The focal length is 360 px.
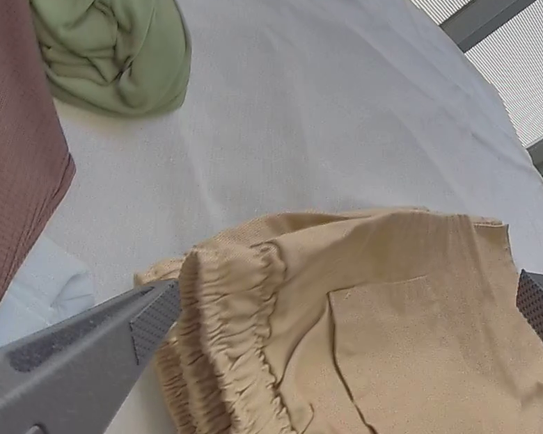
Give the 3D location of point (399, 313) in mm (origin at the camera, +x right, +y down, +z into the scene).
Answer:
(80, 66, 231)

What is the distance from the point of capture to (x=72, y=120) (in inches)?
6.57

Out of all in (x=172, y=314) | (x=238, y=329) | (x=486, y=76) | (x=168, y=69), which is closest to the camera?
(x=172, y=314)

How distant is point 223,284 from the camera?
122mm

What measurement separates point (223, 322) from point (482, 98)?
1133 millimetres

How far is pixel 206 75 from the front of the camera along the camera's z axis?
236 mm

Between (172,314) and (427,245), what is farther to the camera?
(427,245)

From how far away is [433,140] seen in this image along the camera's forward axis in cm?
46.4

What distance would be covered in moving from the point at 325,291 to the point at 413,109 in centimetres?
38.4

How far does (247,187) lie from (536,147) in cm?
205.4

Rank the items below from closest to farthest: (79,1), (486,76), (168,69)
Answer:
(79,1)
(168,69)
(486,76)

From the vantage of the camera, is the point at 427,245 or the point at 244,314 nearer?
the point at 244,314

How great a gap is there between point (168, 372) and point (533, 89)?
1.875 meters

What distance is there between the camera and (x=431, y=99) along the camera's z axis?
555 millimetres

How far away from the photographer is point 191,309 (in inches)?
4.83

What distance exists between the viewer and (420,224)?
24.5 centimetres

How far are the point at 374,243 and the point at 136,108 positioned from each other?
14.8 cm

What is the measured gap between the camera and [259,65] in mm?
275

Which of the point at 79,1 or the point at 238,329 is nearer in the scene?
the point at 238,329

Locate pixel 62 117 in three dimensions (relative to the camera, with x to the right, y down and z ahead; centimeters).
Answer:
(-10.4, -4.2, 16.4)

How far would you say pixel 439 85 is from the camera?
0.641m

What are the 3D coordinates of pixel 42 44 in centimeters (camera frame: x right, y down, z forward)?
(-11.4, -7.3, 14.9)

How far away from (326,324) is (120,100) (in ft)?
0.493
